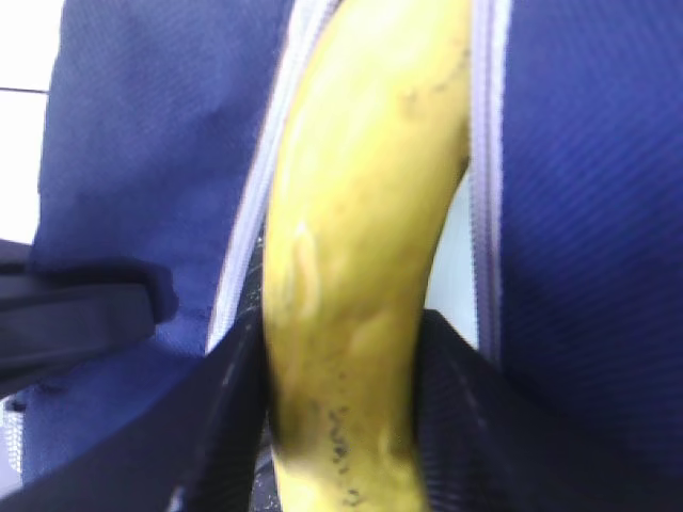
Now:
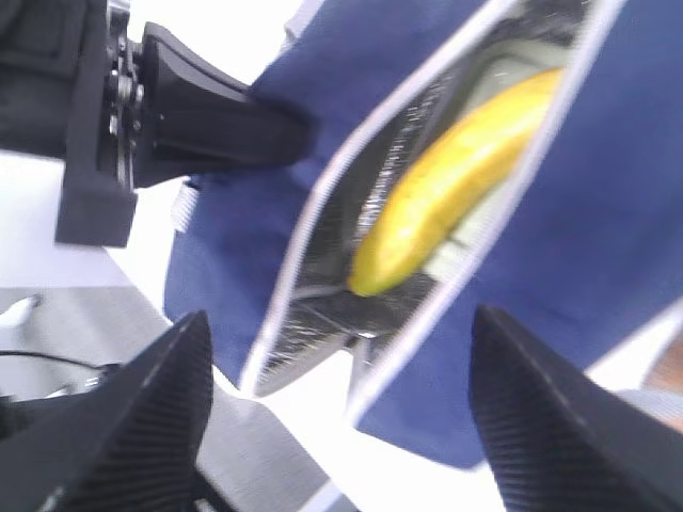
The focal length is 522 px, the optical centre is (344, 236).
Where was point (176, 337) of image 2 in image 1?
on the gripper
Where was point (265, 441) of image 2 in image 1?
hidden
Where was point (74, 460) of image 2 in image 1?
on the gripper
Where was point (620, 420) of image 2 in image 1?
on the gripper
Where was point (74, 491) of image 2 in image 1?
on the gripper
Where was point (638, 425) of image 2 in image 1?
on the gripper
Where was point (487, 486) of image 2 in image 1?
out of view
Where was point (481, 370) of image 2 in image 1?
on the gripper
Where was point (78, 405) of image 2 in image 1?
on the gripper
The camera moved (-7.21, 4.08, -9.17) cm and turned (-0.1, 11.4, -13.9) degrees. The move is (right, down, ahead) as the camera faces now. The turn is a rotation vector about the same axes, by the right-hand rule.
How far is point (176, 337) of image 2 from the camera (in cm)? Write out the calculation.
Match in image 1: it moves with the camera, so can't triangulate
Estimated depth ≈ 10.2 cm
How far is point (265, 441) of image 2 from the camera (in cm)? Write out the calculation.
Match in image 1: hidden, so can't triangulate
Estimated depth ≈ 144.6 cm
